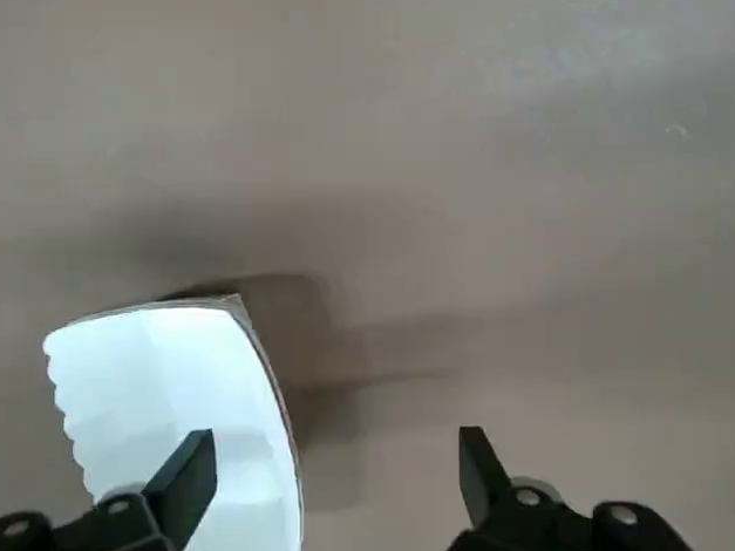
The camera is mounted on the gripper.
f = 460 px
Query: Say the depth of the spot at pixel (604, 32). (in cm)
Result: 17.3 cm
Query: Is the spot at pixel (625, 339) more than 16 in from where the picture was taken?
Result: no
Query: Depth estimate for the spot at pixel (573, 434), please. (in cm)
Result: 21.8 cm
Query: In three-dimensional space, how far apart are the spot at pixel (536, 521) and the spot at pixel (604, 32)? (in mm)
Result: 175 mm
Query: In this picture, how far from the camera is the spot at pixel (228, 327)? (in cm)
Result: 16.5 cm
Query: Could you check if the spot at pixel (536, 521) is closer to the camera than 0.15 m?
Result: yes
